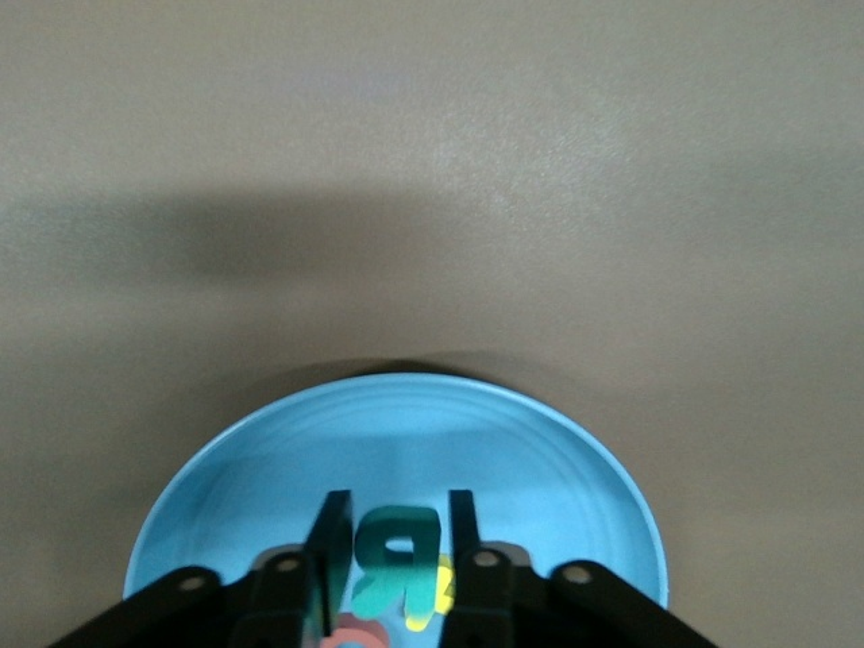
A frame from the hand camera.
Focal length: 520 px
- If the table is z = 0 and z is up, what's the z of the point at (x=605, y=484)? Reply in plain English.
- It's 1.7 cm up.
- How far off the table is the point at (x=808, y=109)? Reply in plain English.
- It's 0.0 cm up.
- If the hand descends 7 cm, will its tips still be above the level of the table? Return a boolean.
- false
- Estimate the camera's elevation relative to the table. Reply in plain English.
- The camera is at 18.7 cm.
